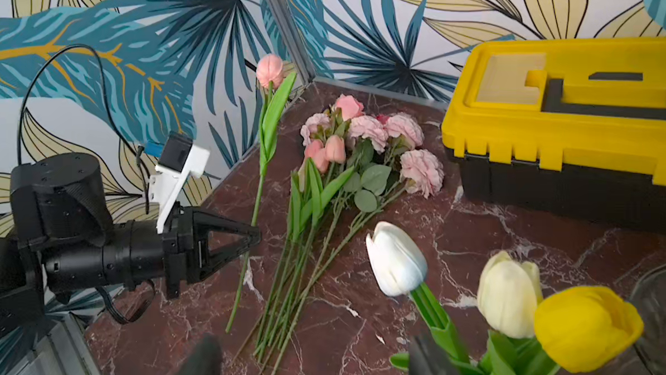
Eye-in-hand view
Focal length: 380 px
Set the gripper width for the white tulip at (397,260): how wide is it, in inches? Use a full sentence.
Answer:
The physical width of the white tulip at (397,260) comes out to 1.3 in.
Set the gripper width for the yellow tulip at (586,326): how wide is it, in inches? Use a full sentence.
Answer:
The physical width of the yellow tulip at (586,326) comes out to 1.7 in.
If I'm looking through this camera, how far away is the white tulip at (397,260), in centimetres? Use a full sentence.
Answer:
Looking through the camera, the white tulip at (397,260) is about 24.3 cm away.
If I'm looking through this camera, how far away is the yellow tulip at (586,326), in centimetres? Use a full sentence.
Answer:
The z-distance from the camera to the yellow tulip at (586,326) is 17.7 cm.
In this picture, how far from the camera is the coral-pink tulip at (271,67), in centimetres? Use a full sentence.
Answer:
From the viewpoint of this photo, the coral-pink tulip at (271,67) is 45.6 cm away.
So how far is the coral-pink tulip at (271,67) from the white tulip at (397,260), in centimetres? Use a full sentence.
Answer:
In the real scene, the coral-pink tulip at (271,67) and the white tulip at (397,260) are separated by 28.3 cm, point to point.
